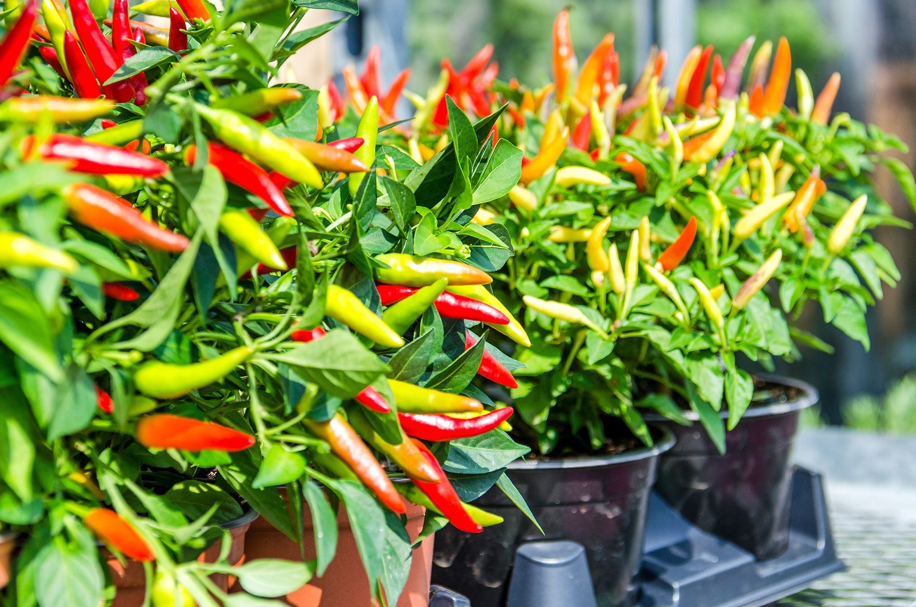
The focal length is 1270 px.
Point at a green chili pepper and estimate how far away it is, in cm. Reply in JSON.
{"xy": [260, 145], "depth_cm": 43.1}
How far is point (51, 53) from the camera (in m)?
0.535
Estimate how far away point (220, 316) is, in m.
0.472
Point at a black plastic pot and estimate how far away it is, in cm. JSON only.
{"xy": [739, 472], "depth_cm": 88.0}
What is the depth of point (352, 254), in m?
0.473
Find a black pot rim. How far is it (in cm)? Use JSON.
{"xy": [764, 410], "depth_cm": 86.2}
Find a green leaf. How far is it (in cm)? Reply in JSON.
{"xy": [273, 576], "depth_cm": 44.2}
